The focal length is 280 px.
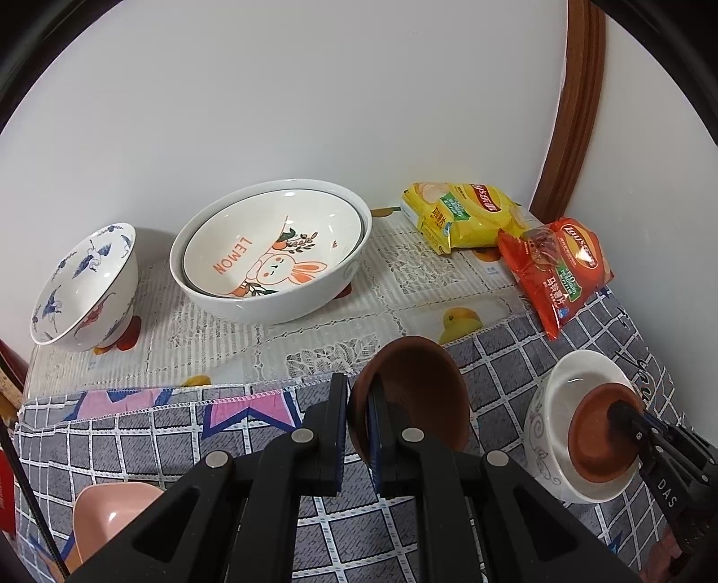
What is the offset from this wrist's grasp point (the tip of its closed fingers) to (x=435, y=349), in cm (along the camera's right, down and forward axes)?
(4.0, -1.7, 0.2)

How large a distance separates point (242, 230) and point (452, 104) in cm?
33.1

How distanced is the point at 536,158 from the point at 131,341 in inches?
27.62

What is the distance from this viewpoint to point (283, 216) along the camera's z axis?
12.22 inches

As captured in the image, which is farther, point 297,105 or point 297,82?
point 297,105

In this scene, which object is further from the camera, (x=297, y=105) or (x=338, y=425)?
(x=297, y=105)

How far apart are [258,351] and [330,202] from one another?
0.579 ft

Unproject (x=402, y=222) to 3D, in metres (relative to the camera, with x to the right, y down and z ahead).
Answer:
(0.065, -0.123, 0.359)

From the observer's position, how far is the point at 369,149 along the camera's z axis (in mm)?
315

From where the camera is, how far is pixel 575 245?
0.244 m

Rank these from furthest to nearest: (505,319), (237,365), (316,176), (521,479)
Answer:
(316,176), (505,319), (237,365), (521,479)

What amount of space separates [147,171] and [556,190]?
2.259 ft

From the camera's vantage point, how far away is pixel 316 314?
254 mm

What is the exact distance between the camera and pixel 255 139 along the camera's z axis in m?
0.260

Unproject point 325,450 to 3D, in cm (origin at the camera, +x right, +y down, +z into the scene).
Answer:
(-0.9, 4.1, 7.4)

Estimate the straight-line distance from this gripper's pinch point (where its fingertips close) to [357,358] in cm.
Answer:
9.2

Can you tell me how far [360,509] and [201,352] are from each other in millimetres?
190

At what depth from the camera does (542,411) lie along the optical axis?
14.0cm

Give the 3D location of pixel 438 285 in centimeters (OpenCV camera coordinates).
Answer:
(8.9, -2.8, 28.4)

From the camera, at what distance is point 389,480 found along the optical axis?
0.066m

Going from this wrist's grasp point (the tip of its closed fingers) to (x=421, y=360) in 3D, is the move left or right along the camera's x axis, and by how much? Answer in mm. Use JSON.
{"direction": "right", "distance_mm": 34}

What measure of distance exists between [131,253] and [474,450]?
0.350 metres

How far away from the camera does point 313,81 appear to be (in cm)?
22.9

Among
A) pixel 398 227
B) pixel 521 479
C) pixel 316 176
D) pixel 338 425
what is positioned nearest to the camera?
pixel 521 479

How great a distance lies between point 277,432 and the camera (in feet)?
0.609

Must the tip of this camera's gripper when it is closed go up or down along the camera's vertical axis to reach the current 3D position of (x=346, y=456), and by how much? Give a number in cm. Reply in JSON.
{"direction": "down", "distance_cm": 6.7}

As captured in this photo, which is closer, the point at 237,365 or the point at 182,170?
the point at 237,365
